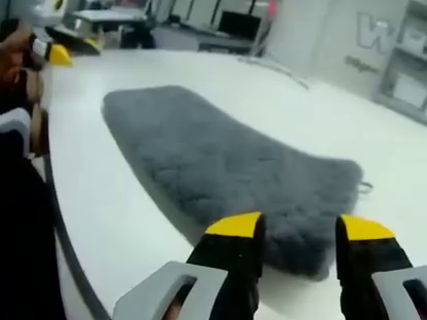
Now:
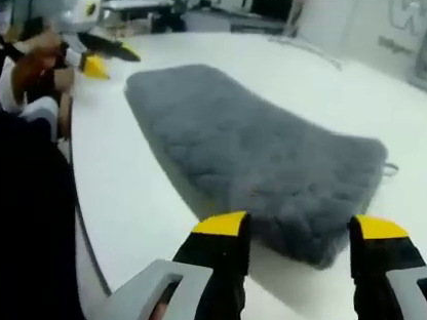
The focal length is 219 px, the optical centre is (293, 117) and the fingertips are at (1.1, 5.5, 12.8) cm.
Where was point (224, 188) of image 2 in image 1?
[218, 212]
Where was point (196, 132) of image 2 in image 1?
[179, 155]
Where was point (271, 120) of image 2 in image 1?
[250, 143]
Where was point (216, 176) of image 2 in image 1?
[209, 200]
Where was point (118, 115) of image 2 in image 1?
[96, 134]
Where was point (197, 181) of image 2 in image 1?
[190, 205]
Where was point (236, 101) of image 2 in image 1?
[214, 123]
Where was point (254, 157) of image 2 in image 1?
[239, 180]
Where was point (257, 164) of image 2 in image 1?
[243, 187]
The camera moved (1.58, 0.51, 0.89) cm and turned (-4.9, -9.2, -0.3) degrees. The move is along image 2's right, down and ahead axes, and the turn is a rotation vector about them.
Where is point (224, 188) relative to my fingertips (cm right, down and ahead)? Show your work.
Match in image 1: (218, 212)
Lens distortion: too large to triangulate
Depth ≈ 14.3 cm
Right of the camera ≈ -4.9 cm
Down from the camera ≈ 5.0 cm
Offset = (right, down, depth) - fingertips = (-4.9, 5.0, 14.3) - (1.1, 5.5, 12.8) = (-6.0, -0.5, 1.5) cm
Is that point where the fingertips would close? no
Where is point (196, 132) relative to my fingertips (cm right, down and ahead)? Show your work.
Match in image 1: (179, 155)
Lens distortion: too large to triangulate
Depth ≈ 19.4 cm
Right of the camera ≈ -9.3 cm
Down from the camera ≈ 1.5 cm
Offset = (right, down, depth) - fingertips = (-9.3, 1.5, 19.4) - (1.1, 5.5, 12.8) = (-10.4, -4.0, 6.6) cm
Is that point where the fingertips would close? no
